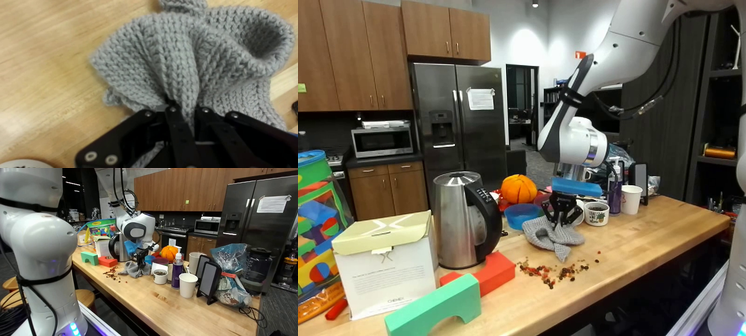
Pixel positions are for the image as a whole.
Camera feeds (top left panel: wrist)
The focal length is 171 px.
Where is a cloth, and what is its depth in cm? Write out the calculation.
Pixel: (172, 51)
Endpoints: (91, 56), (274, 72)
Apparent size = sqrt((274 - 91)^2 + (72 - 56)^2) = 184 px
Physical size: about 14.7 cm
Depth = focal length * physical size / apparent size = 171 * 14.7 / 184 = 13.7 cm
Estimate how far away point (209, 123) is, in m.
0.104
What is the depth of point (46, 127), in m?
0.154
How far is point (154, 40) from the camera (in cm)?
12.9
